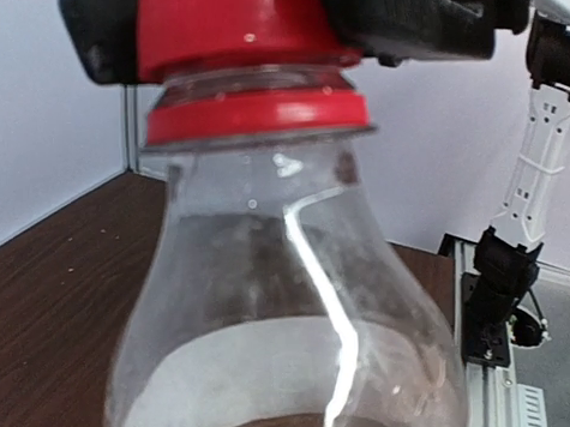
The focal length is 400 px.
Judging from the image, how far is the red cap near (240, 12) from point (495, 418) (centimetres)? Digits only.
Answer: 48.6
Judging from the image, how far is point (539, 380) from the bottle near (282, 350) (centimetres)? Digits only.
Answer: 53.6
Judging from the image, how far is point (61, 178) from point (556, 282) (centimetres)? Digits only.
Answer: 95.7
